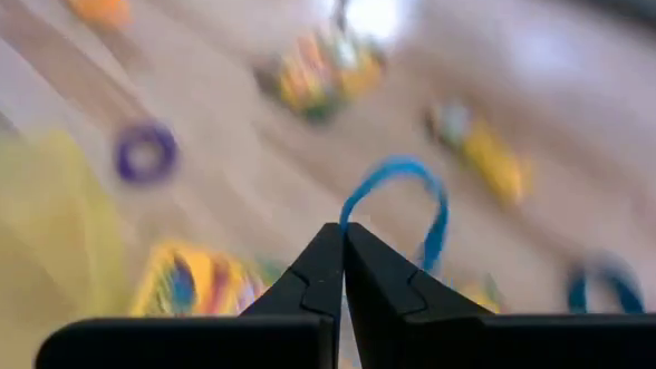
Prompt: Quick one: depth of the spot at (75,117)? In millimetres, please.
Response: Roughly 303 millimetres.

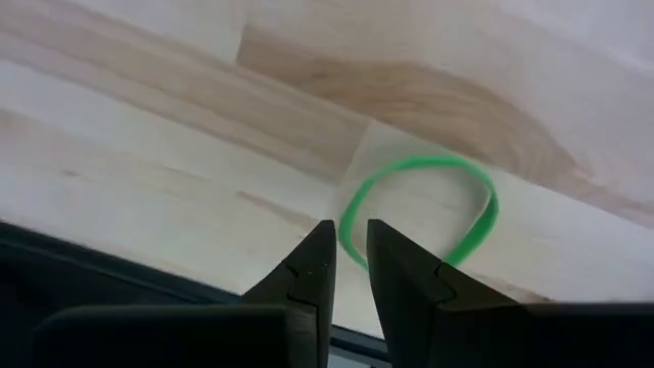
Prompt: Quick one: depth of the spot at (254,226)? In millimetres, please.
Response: Roughly 134 millimetres.

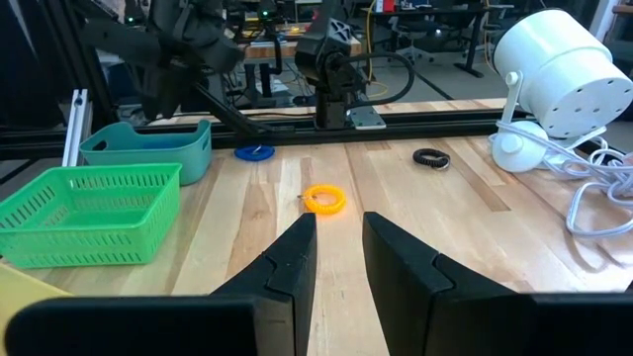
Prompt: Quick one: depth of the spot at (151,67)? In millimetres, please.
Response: Roughly 332 millimetres.

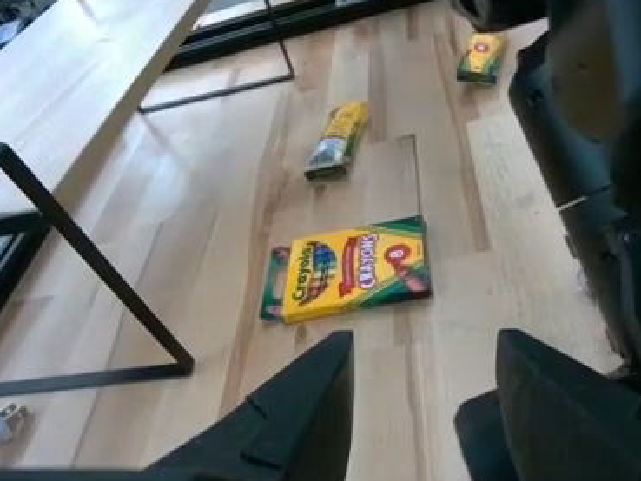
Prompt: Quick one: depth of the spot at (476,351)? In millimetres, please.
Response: Roughly 310 millimetres.

